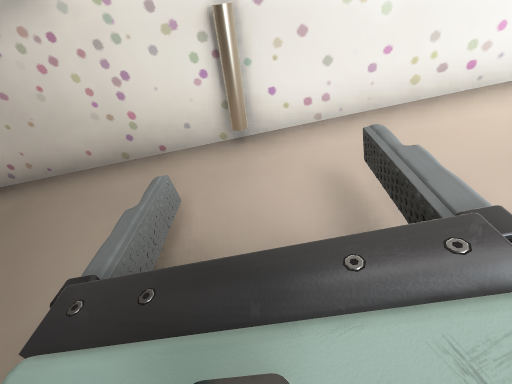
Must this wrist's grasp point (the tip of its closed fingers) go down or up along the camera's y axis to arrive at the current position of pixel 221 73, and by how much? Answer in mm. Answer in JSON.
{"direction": "up", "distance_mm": 92}

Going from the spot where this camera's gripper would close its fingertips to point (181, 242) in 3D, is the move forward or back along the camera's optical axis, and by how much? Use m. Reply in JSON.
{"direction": "forward", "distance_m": 0.024}

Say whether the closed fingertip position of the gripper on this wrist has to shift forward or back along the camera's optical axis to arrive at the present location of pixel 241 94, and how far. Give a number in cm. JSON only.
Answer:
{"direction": "forward", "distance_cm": 8.3}

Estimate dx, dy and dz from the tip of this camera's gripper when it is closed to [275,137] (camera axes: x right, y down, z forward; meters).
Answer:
(0.015, -0.039, 0.105)

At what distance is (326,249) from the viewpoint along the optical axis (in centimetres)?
6.2

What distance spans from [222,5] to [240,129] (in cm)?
9.8

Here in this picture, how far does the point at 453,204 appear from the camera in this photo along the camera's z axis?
0.08m

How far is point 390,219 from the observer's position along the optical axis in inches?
5.90

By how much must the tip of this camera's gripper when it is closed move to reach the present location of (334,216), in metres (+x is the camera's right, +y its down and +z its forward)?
(0.044, 0.029, 0.010)

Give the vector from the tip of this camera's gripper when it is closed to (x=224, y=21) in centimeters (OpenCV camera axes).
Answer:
(-2.8, -11.4, 4.6)

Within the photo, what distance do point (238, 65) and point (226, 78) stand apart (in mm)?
15

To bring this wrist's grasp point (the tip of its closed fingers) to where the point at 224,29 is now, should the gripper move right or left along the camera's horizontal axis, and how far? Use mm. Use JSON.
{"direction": "left", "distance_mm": 28}

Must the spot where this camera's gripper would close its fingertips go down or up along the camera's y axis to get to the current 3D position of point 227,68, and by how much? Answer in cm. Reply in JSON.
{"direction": "up", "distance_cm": 8.8}

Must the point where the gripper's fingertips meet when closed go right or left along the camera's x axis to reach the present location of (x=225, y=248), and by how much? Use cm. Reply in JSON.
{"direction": "left", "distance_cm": 2.3}

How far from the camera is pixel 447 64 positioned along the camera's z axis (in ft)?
0.74

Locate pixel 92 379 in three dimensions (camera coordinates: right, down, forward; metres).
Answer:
(-0.032, 0.036, 0.051)

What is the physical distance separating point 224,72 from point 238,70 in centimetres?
1.2

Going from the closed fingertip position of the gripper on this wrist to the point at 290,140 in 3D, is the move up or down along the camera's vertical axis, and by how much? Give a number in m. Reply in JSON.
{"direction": "up", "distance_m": 0.034}

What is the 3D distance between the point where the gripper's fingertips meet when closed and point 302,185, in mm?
50

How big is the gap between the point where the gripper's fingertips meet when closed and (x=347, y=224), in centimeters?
6.0
